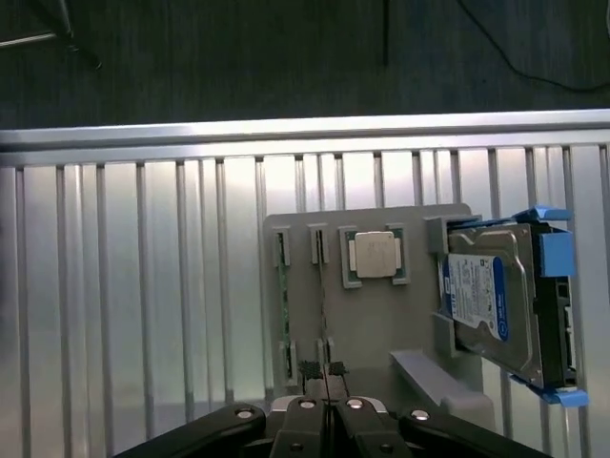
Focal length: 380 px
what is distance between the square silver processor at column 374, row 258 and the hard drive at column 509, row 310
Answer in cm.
Around 13.2cm

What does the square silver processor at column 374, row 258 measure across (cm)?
Around 4.7cm

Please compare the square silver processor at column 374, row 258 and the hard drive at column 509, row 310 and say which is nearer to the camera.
The hard drive

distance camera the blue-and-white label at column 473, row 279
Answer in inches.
Around 11.7in

